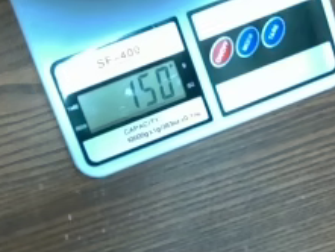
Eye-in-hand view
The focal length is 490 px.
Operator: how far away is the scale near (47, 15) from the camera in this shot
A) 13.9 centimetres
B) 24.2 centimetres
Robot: B
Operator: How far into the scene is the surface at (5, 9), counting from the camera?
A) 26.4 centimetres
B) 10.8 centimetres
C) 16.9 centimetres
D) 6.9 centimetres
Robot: A
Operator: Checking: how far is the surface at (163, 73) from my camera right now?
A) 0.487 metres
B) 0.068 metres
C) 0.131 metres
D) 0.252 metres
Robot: D
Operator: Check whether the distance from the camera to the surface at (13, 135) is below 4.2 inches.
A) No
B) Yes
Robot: A
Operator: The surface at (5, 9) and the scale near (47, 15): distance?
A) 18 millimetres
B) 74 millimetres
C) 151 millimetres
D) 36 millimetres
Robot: D
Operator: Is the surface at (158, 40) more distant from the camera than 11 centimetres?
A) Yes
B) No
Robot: A
